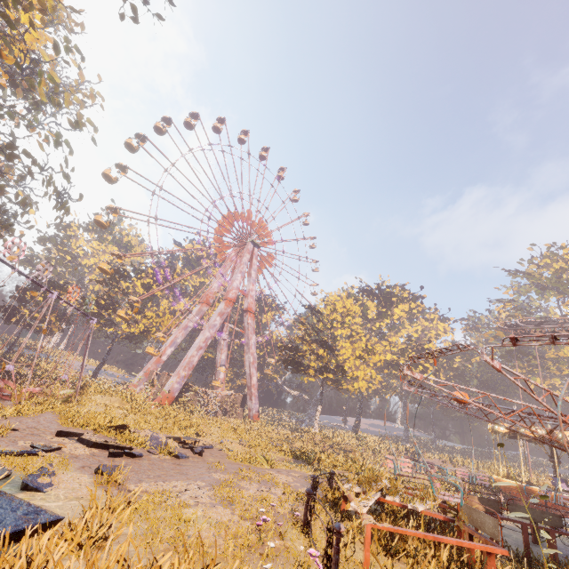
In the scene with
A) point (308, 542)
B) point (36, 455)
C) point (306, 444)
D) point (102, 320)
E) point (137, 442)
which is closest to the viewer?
point (308, 542)

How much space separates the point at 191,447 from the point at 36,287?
4003 centimetres

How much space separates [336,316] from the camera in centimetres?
3922

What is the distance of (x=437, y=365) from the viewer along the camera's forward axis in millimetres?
66062

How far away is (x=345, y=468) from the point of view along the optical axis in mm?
16625

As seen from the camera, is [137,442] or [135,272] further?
[135,272]

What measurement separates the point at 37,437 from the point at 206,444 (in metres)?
8.24

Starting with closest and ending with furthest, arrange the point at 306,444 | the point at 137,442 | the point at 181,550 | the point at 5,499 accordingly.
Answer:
1. the point at 181,550
2. the point at 5,499
3. the point at 137,442
4. the point at 306,444

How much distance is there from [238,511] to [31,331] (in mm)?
17163

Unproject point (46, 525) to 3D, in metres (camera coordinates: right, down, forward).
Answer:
(-3.50, 3.55, 4.19)

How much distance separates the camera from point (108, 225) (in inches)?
1271

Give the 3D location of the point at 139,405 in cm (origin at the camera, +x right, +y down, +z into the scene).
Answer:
(-1198, 1000, 2344)

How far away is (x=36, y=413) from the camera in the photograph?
13.7 metres

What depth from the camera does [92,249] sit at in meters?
71.6

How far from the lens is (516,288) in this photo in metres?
60.0

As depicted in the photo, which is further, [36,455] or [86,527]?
[36,455]

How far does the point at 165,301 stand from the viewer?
222 ft

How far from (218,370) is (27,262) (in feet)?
192

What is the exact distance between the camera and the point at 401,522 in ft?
23.1

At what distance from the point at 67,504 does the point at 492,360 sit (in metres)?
8.46

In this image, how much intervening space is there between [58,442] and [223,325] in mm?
37422

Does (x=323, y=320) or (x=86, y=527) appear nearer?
(x=86, y=527)

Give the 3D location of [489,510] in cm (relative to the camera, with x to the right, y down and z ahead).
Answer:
(607, 670, 842)
